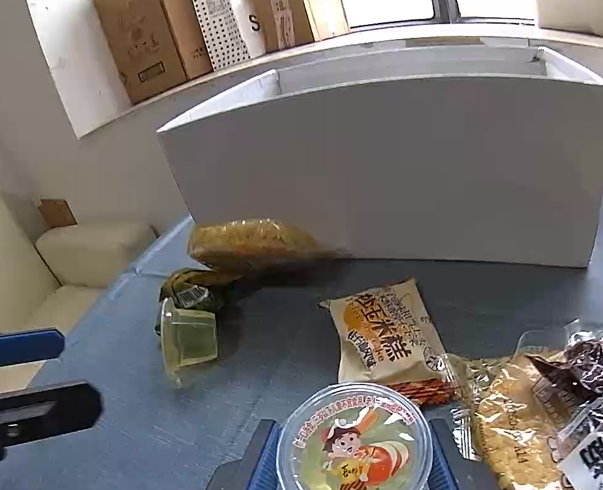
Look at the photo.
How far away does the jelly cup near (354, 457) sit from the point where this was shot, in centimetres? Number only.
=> 9.4
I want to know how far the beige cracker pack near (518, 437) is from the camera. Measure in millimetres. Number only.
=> 112
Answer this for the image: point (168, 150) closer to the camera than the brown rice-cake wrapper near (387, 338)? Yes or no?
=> no
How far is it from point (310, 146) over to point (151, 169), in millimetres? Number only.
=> 610
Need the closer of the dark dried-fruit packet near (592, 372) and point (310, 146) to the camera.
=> dark dried-fruit packet near (592, 372)
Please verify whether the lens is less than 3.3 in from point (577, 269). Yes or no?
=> no
